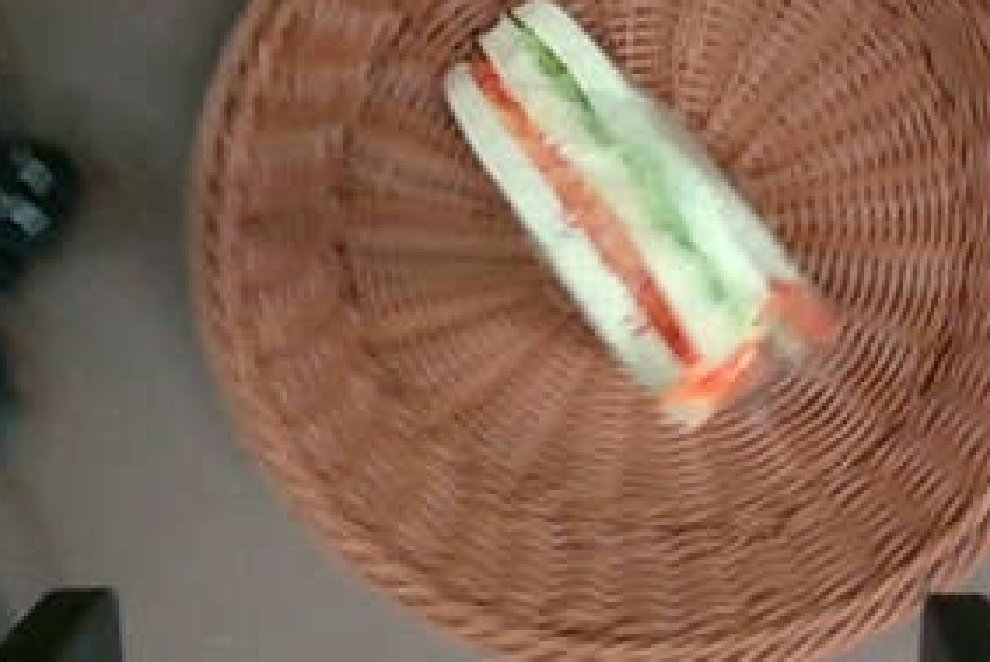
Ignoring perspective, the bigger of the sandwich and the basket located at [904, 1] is the basket.
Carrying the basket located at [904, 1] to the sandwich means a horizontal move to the left in the frame.
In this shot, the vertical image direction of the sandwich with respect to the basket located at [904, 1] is down.
